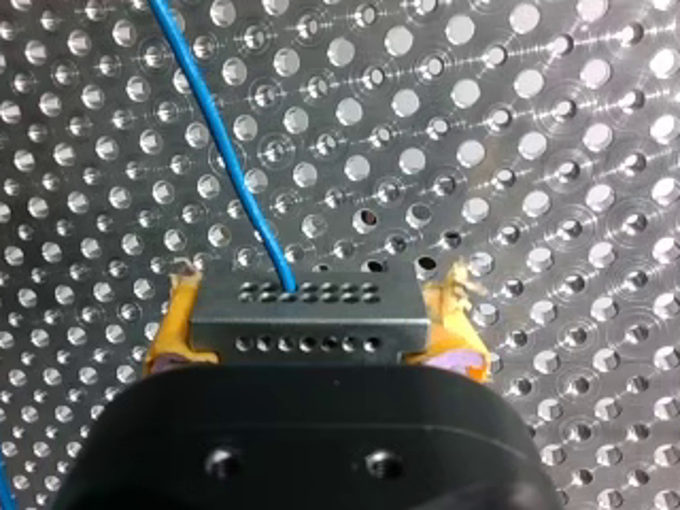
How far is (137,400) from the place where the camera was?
0.268 feet

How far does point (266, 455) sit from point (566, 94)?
175mm

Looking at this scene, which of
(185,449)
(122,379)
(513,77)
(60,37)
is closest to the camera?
(185,449)

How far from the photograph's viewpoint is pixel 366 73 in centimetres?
21.9

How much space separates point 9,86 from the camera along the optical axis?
0.249 m

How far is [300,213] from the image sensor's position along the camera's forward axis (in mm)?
241

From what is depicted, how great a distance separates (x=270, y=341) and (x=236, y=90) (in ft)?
0.459

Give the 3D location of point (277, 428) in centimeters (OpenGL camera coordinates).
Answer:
(-0.8, -2.1, -7.7)

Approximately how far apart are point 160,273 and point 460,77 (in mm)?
141

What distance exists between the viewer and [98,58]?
0.237m

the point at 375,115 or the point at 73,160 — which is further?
the point at 73,160

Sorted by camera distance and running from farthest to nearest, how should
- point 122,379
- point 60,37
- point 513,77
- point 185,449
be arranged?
1. point 122,379
2. point 60,37
3. point 513,77
4. point 185,449

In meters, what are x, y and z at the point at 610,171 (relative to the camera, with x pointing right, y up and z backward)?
(0.088, 0.027, -0.214)

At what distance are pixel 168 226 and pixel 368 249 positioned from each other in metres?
0.082

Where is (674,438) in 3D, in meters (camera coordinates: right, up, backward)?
(0.121, -0.067, -0.238)

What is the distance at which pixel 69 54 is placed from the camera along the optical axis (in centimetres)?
23.9

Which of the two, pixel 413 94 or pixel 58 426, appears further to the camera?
pixel 58 426

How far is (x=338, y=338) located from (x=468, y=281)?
0.428ft

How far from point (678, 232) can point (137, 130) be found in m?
0.196

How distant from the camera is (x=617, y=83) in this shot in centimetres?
20.5

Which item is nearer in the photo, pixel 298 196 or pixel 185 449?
pixel 185 449

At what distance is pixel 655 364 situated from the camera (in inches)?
9.09

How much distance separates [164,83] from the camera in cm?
23.5
